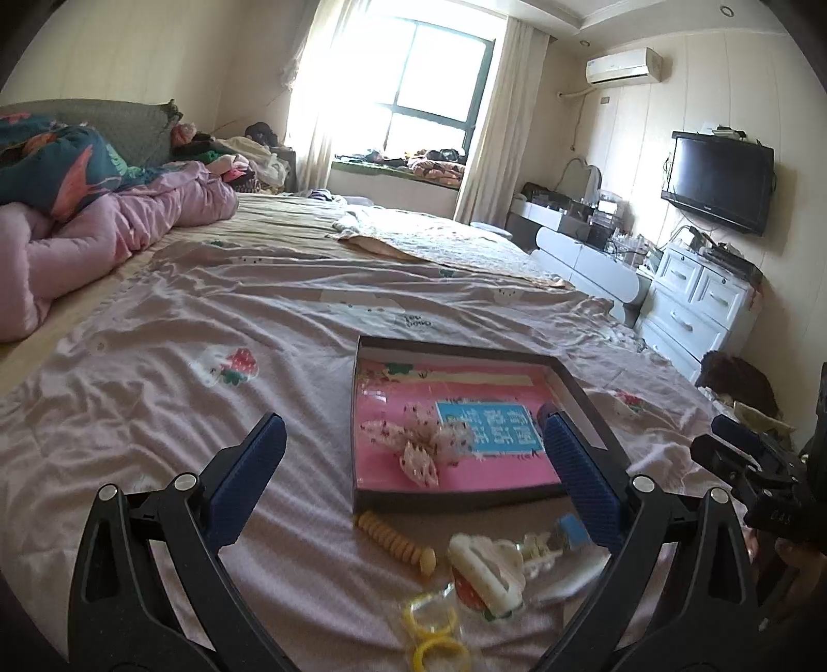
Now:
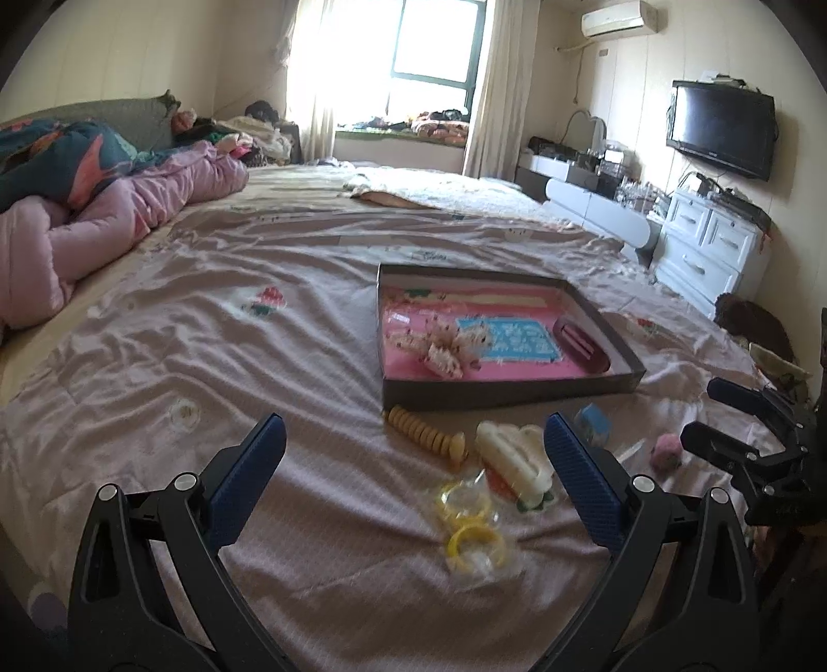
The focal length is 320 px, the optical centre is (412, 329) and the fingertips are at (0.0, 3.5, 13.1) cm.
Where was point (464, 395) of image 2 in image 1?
[439, 503]
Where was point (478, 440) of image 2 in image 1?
[451, 552]
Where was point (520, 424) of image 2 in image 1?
[494, 537]
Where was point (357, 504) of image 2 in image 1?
[325, 615]
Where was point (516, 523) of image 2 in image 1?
[482, 632]
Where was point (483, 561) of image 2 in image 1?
[446, 671]
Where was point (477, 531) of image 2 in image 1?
[442, 646]
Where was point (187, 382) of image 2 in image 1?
[151, 460]
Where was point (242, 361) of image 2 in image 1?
[208, 440]
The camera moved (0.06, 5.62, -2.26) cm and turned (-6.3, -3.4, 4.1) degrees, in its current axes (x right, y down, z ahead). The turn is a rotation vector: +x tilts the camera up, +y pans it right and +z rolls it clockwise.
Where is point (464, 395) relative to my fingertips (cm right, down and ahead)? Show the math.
Same point in image 1: (439, 503)
Lens distortion: too large to triangulate
Estimated depth ≈ 26.5 cm
Right of the camera ≈ 4.5 cm
Down from the camera ≈ 5.6 cm
From the fingertips = (right, down, depth) - fingertips = (4.5, 5.6, 26.5) - (0.0, 3.5, 13.1) = (4.5, 2.1, 13.4) cm
Between the fingers? no
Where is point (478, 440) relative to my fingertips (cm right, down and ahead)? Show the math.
Same point in image 1: (451, 552)
Lens distortion: too large to triangulate
Estimated depth ≈ 23.0 cm
Right of the camera ≈ 5.1 cm
Down from the camera ≈ 8.5 cm
From the fingertips = (right, down, depth) - fingertips = (5.1, 8.5, 23.0) - (0.0, 3.5, 13.1) = (5.1, 5.0, 9.9) cm
Between the fingers? no
